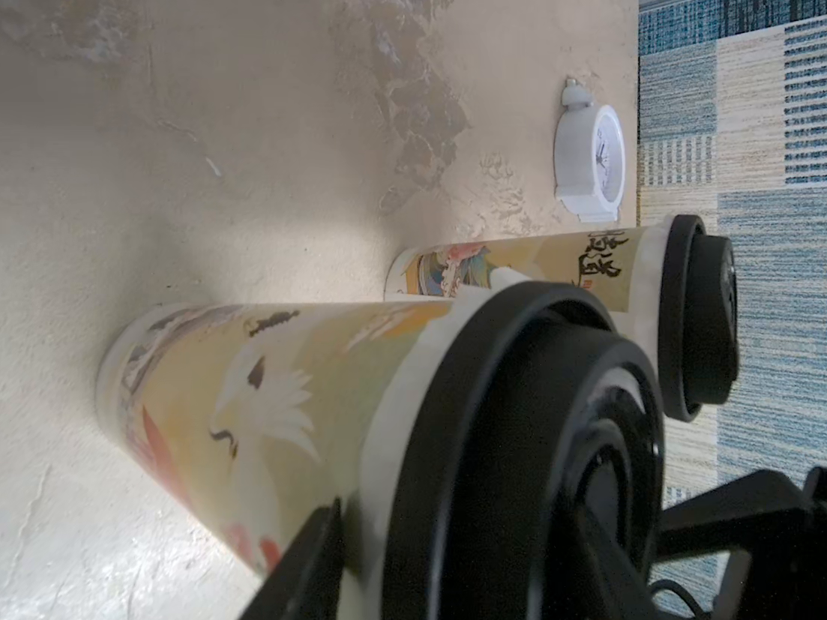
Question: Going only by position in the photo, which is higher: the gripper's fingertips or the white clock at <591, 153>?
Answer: In the photo, the white clock at <591, 153> appears higher than the gripper's fingertips.

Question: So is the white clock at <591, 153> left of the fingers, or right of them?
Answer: From what I can see, right.

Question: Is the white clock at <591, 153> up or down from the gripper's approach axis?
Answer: The gripper should go down.

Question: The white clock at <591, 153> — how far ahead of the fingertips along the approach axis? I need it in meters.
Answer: Close to 0.411 m.

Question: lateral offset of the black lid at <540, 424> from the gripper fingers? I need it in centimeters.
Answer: Roughly 1.3 cm to the right.

